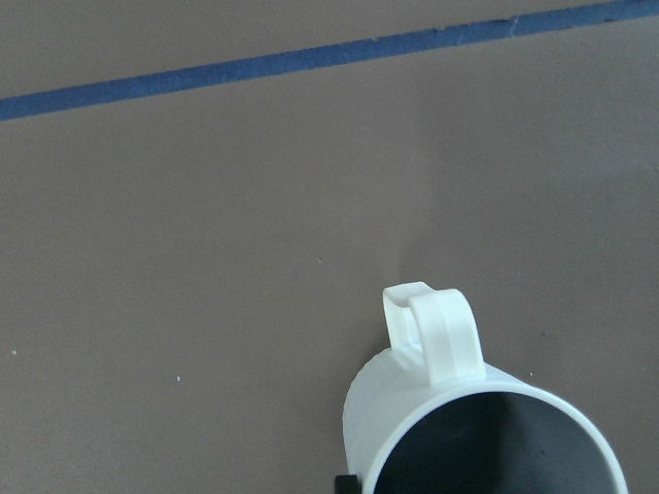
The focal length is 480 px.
Input: Using depth, how far is the spot at pixel 331,443 from the spot at pixel 581,121? I need it in cm. Format: JSON
Output: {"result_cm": 20.4}
Input: Work out how far the spot at pixel 601,133 is from the camera's viewpoint. I need it in cm. Format: JSON
Output: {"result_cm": 24.0}
Input: Camera-to-spot at pixel 147,84 range? I need it in cm. Format: JSON
Output: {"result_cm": 22.2}
Input: Camera-to-spot at pixel 587,333 range? I need it in cm. Format: JSON
Output: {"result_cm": 24.7}
Input: Find the depth of the spot at pixel 123,260. I need it in cm. Format: JSON
Output: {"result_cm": 22.7}
Input: depth of the spot at pixel 581,121
I need it in cm. Format: JSON
Output: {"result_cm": 23.8}
